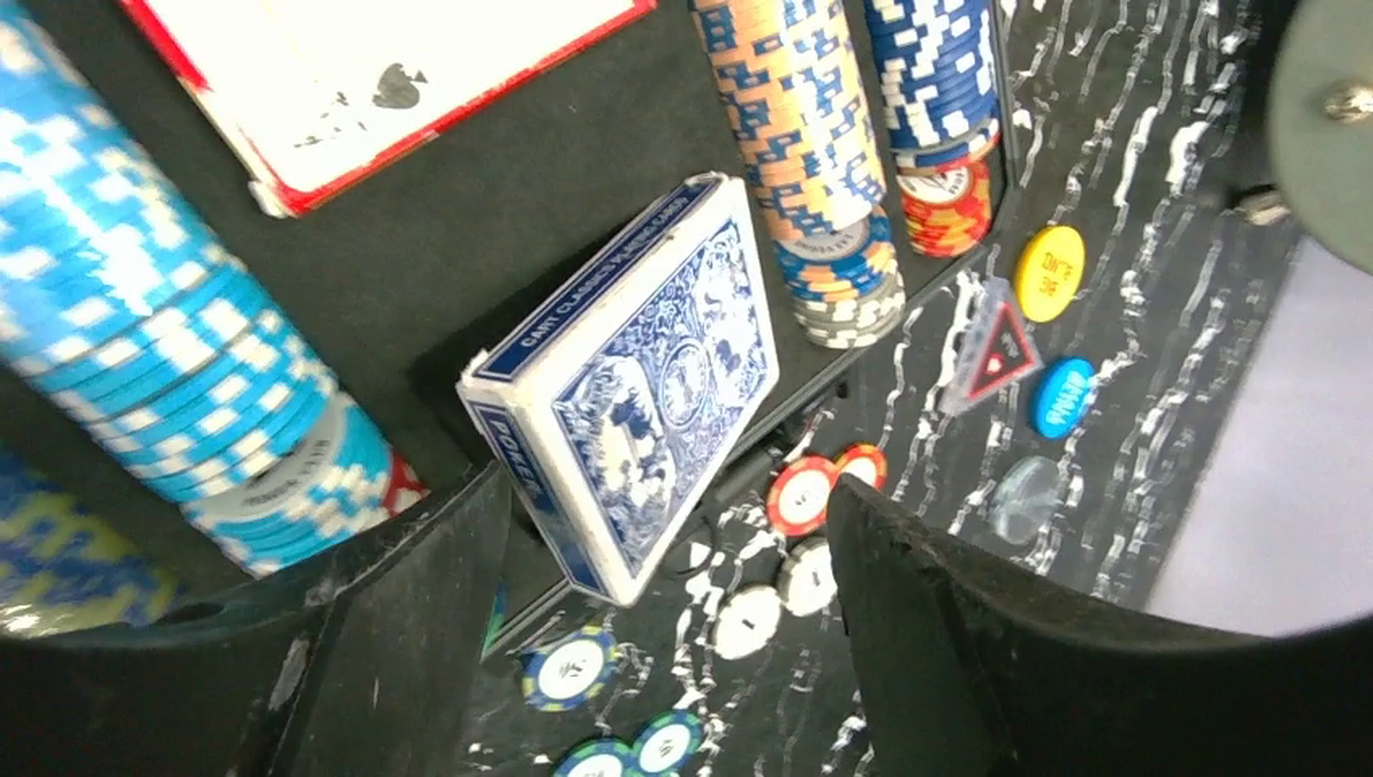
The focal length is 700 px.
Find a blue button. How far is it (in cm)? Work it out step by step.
Position in the image: (1066, 387)
Endpoints: (1044, 434), (1082, 358)
Span in the image = √((1082 - 1044)² + (434 - 358)²) = 85 px
Physical span ≈ 4.9 cm
Depth = focal length × physical span / span in the image = 700 × 4.9 / 85 = 40.4 cm
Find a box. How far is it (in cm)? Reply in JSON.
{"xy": [612, 397], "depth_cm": 14.5}
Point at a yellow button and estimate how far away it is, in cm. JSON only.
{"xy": [1056, 251], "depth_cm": 36.0}
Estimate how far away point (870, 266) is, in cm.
20.5
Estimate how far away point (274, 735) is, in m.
0.063
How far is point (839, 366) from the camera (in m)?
0.233
